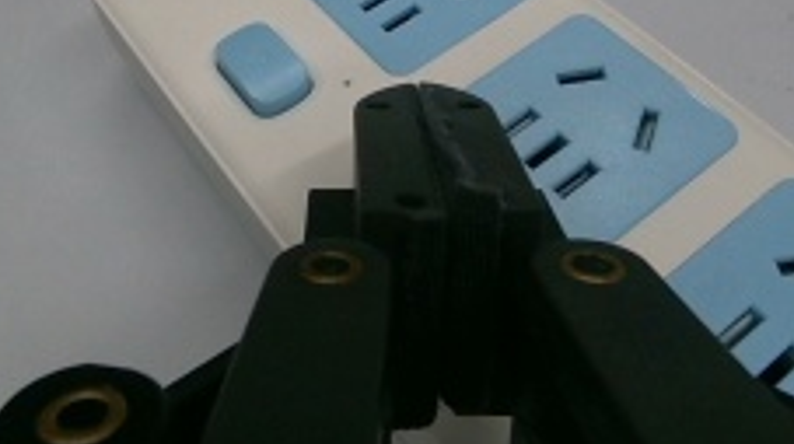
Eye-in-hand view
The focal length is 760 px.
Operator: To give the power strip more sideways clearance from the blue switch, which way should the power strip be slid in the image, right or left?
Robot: Right.
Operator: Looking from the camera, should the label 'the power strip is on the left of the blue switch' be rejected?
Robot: Yes.
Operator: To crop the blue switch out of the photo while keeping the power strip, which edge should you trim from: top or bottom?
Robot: Top.
